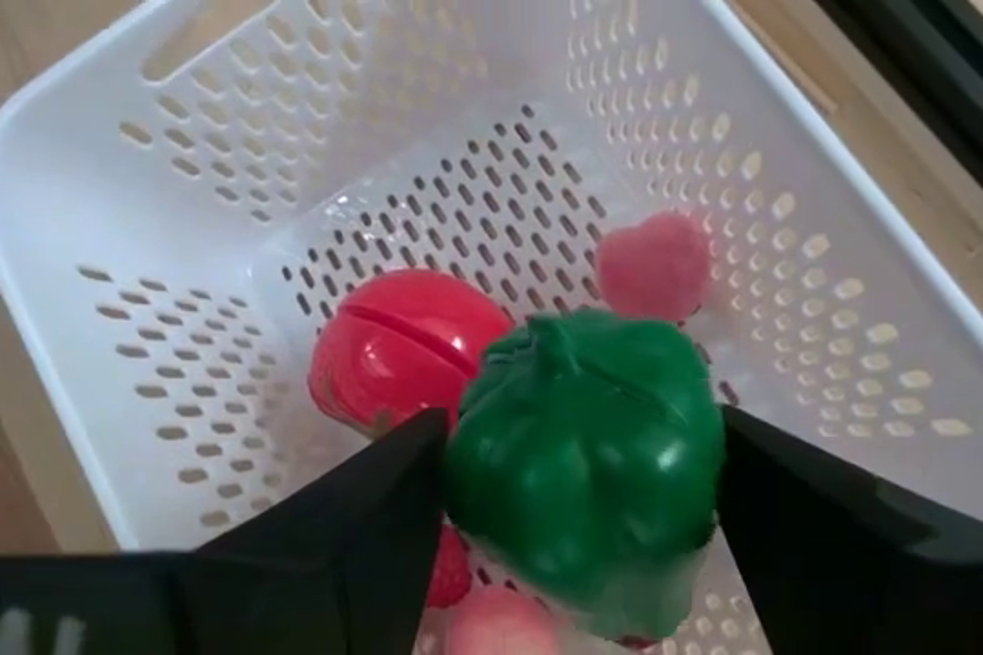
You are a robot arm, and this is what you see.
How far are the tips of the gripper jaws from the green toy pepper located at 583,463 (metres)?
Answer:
roughly 0.029 m
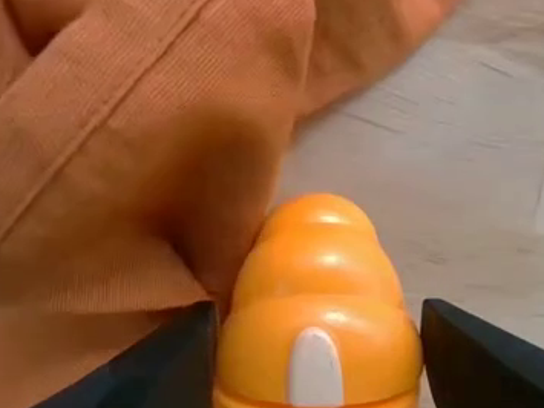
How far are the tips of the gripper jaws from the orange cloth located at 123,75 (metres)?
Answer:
roughly 0.064 m
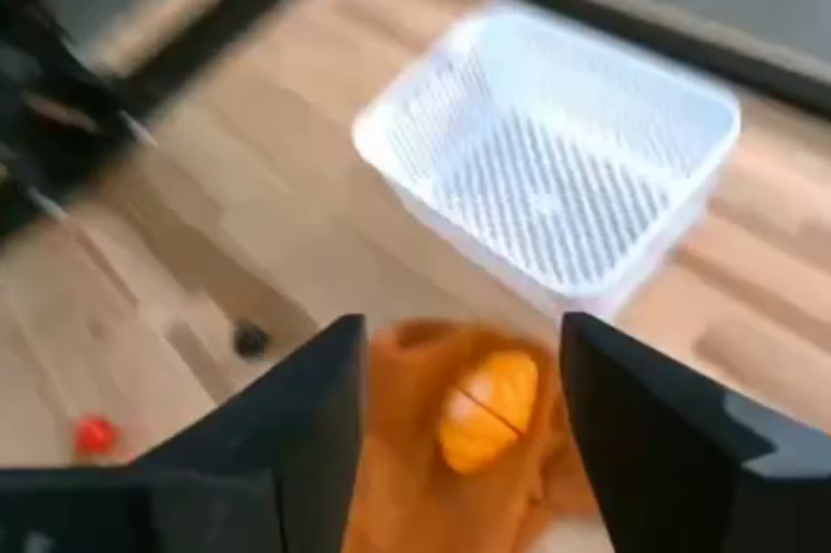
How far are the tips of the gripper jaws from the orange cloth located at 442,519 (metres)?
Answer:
roughly 0.268 m
